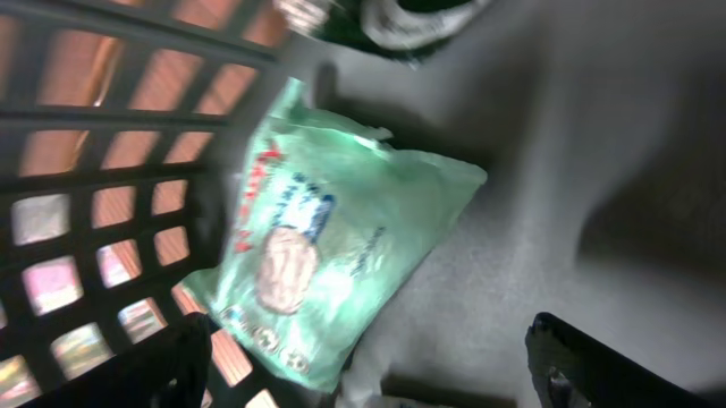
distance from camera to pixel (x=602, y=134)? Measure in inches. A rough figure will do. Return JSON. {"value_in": 4}
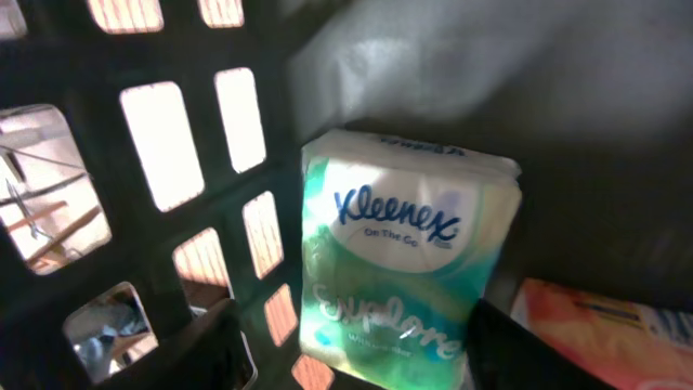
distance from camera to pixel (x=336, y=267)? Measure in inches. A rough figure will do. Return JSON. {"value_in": 4}
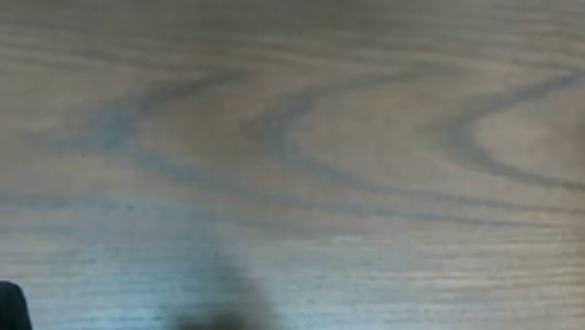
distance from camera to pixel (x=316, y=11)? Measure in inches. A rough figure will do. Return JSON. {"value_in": 17}
